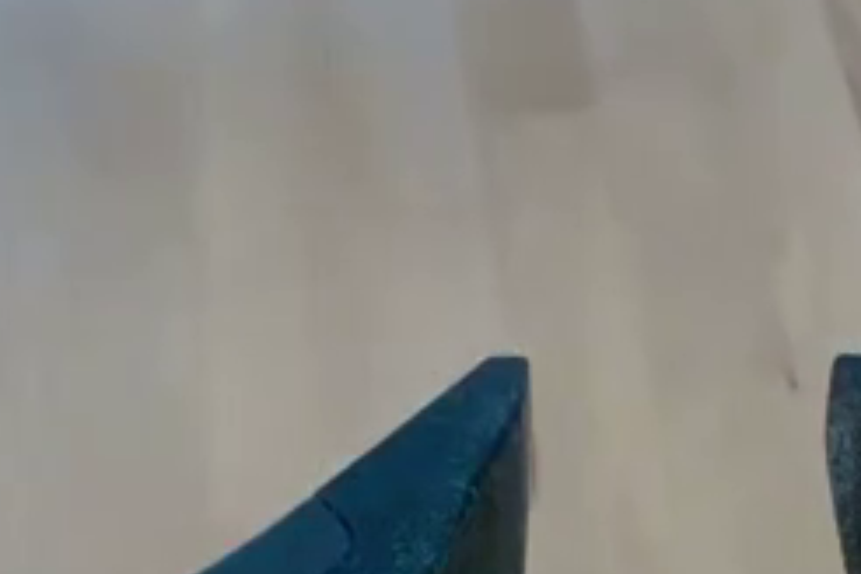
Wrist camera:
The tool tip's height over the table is 24.7 centimetres.
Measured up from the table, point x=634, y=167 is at 0.0 centimetres.
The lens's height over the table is 35.1 centimetres.
